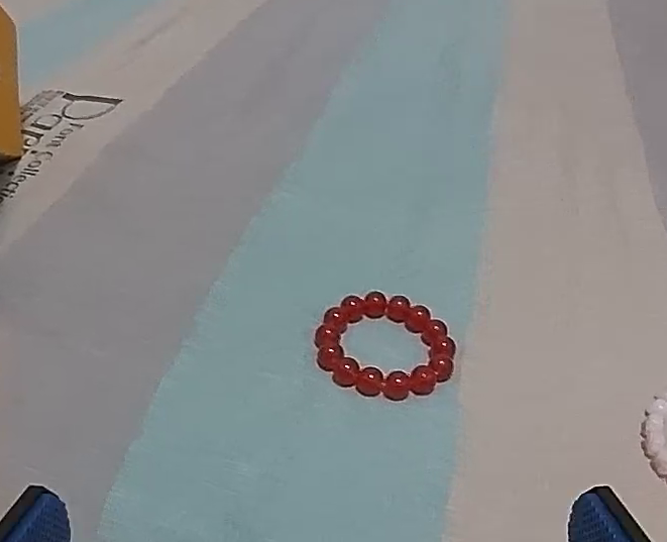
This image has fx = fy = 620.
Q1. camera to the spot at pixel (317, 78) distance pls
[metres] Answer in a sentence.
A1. The spot at pixel (317, 78) has a depth from the camera of 0.571 metres.

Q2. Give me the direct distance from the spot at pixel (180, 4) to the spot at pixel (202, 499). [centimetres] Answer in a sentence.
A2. The spot at pixel (180, 4) and the spot at pixel (202, 499) sit about 65.5 centimetres from each other.

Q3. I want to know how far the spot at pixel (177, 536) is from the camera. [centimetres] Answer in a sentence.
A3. Measured from the camera, the spot at pixel (177, 536) is 24.6 centimetres away.

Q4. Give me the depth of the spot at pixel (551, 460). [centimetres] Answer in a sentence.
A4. Relative to the camera, the spot at pixel (551, 460) sits at a depth of 28.1 centimetres.

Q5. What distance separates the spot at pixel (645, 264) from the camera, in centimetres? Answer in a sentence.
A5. The z-distance from the camera to the spot at pixel (645, 264) is 39.8 centimetres.

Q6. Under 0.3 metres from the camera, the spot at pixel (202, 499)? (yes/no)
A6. yes

